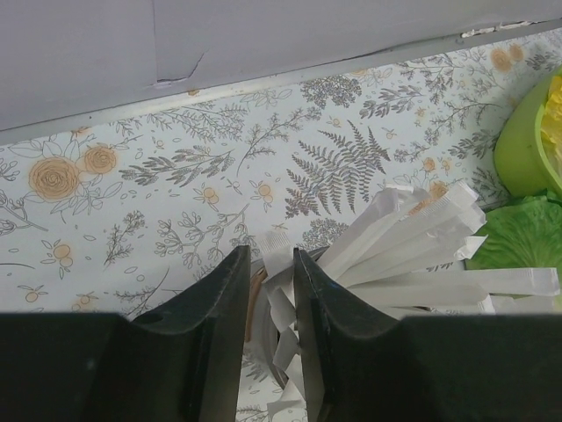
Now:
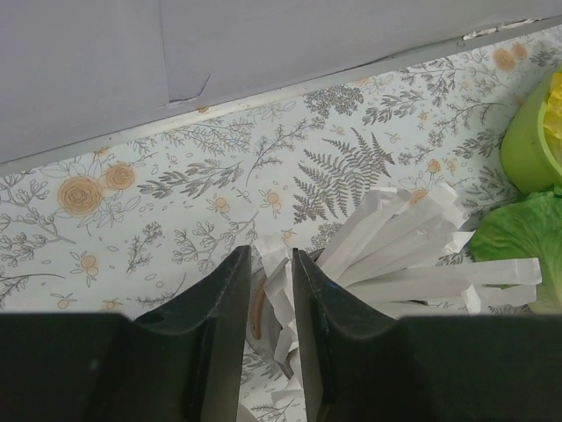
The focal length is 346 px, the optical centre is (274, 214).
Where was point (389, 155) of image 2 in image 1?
[385, 151]
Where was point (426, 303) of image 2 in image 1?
[432, 310]
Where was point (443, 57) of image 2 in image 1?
[443, 53]
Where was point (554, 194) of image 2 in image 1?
[547, 199]
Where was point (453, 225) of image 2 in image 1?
[469, 229]
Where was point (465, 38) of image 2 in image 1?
[464, 35]
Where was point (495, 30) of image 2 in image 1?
[493, 29]
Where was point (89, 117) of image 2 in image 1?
[67, 92]
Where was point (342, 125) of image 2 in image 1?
[339, 117]
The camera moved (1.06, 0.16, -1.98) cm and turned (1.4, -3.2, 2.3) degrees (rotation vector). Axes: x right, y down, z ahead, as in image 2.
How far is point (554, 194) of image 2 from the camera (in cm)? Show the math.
Same point in image 1: (547, 199)
Lens distortion: small
Corrected for the turn = (547, 199) rotated by (-1.4, 3.2, -2.3) degrees = (579, 195)
Shift in x = 579 - 554 = 25 px
Pixels from centre = 579 - 274 = 305 px
Depth = (focal length * move right - pixels from centre * move ahead) / shift = (346 * 1.06 - 305 * (-1.98)) / 25 = (366.76 - (-603.9)) / 25 = 970.66 / 25 = 38.8 cm
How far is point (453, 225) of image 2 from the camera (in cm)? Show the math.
Same point in image 1: (469, 229)
Lens distortion: small
Corrected for the turn = (469, 229) rotated by (-1.4, 3.2, -2.3) degrees = (496, 230)
Shift in x = 496 - 453 = 43 px
Pixels from centre = 496 - 274 = 222 px
Depth = (focal length * move right - pixels from centre * move ahead) / shift = (346 * 1.06 - 222 * (-1.98)) / 43 = (366.76 - (-439.56)) / 43 = 806.32 / 43 = 18.8 cm
